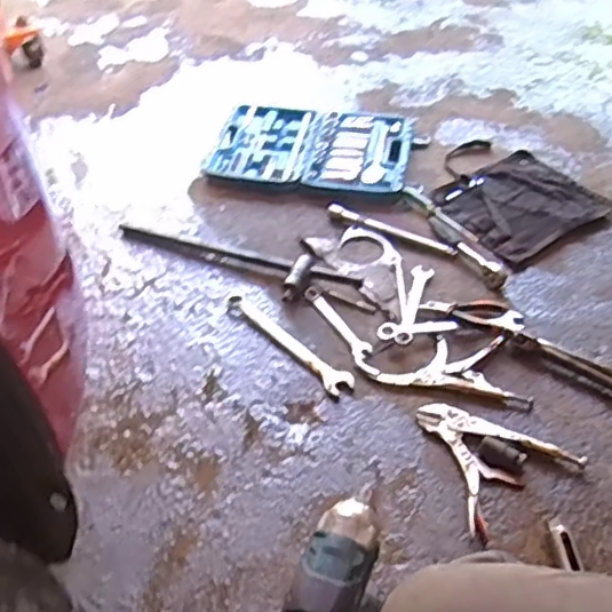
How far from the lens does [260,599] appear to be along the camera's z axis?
805 millimetres

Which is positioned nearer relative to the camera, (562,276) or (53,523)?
(53,523)

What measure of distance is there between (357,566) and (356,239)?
29.45 inches

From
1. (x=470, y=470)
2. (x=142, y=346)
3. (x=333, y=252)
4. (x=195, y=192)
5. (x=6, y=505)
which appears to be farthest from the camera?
(x=195, y=192)

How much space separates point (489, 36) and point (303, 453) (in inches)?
52.44

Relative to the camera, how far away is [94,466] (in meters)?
0.952

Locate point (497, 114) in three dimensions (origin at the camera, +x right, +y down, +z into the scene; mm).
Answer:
(431, -425, 1614)

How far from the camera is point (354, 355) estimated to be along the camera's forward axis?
1073mm

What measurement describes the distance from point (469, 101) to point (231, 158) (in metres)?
0.592

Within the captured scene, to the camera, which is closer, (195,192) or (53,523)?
(53,523)

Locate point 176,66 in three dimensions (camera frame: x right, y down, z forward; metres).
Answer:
(-0.311, -0.573, 1.779)

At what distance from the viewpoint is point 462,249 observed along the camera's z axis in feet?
4.077

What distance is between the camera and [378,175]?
1385 mm

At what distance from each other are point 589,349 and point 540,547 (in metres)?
0.365

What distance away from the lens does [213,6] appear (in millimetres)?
1927

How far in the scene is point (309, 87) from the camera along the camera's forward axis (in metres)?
1.674

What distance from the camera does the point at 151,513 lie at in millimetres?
895

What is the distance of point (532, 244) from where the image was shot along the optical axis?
49.09 inches

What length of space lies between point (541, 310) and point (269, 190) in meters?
0.552

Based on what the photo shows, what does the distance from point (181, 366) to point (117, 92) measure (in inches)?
35.69

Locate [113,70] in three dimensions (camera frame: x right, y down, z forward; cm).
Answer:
(-45.7, -55.7, 175.9)

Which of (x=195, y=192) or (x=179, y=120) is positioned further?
(x=179, y=120)

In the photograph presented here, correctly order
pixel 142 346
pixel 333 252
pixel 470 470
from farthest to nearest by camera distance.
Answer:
pixel 333 252 → pixel 142 346 → pixel 470 470
